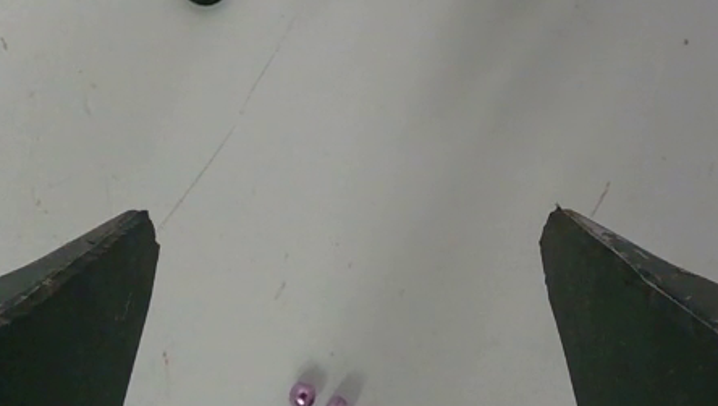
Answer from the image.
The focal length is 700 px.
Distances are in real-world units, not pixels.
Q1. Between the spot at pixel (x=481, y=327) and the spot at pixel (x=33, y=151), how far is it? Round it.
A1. 25 centimetres.

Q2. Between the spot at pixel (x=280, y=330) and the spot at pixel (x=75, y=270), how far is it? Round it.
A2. 25 centimetres.

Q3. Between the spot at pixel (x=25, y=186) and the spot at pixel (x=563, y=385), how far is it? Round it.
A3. 29 centimetres.

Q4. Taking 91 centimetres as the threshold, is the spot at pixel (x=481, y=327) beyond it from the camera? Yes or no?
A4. No.

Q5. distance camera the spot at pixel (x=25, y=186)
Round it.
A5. 33 centimetres.

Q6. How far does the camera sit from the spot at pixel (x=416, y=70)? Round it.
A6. 40 centimetres.

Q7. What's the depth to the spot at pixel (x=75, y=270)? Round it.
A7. 11 centimetres.

